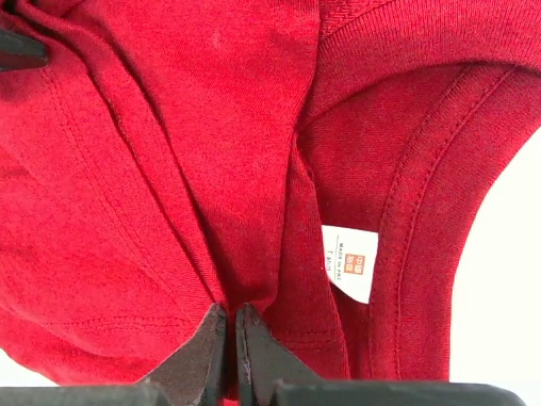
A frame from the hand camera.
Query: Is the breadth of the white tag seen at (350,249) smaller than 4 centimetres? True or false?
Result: True.
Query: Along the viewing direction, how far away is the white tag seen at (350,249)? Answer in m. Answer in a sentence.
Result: The distance between the lens and the white tag seen at (350,249) is 0.14 metres.
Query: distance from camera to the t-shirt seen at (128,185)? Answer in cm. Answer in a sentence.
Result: In this image, the depth of the t-shirt seen at (128,185) is roughly 16 centimetres.
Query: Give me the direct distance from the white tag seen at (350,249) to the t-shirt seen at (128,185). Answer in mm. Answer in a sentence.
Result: From the white tag seen at (350,249) to the t-shirt seen at (128,185) it is 86 millimetres.
